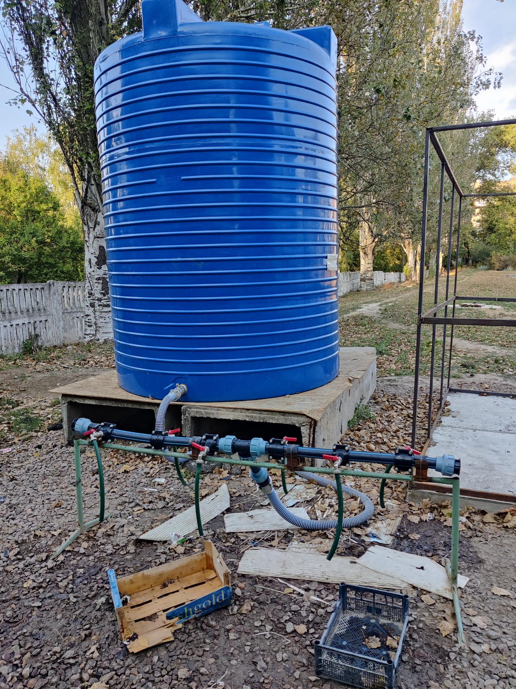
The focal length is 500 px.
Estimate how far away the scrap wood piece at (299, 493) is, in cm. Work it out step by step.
Opposite edges: (280, 498), (316, 488)
Actual size ≈ 26.1 cm
Apparent size = sqrt((316 - 280)^2 + (498 - 488)^2) = 37 px
Distance from the camera = focal length * actual size / apparent size = 500 * 26.1 / 37 = 352.7 cm
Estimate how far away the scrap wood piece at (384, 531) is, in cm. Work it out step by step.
Opposite edges: (364, 539), (400, 516)
Actual size ≈ 25.5 cm
Apparent size = sqrt((400 - 364)^2 + (539 - 516)^2) = 43 px
Distance from the camera = focal length * actual size / apparent size = 500 * 25.5 / 43 = 296.5 cm
